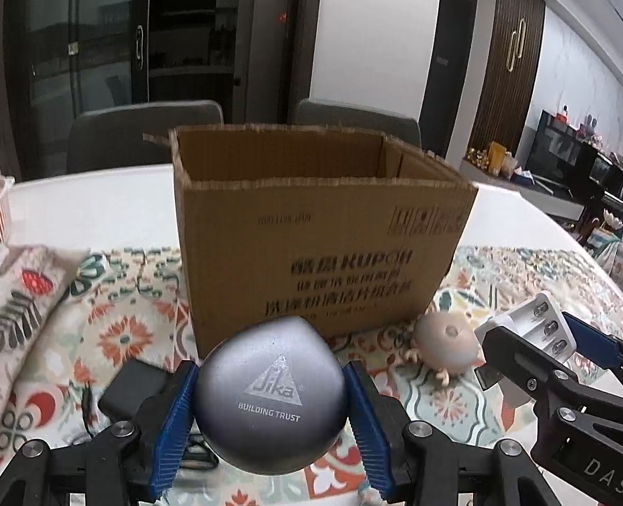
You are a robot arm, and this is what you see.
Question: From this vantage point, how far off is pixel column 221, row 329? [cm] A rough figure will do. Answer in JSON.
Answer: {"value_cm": 22}

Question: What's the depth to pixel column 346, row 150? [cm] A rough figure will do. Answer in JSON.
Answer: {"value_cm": 33}

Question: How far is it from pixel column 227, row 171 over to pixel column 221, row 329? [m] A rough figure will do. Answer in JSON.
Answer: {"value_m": 0.15}

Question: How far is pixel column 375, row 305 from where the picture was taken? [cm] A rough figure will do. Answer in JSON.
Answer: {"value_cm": 27}

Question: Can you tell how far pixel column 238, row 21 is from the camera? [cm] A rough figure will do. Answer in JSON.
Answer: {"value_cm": 124}

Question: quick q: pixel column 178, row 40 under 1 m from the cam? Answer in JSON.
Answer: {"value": false}

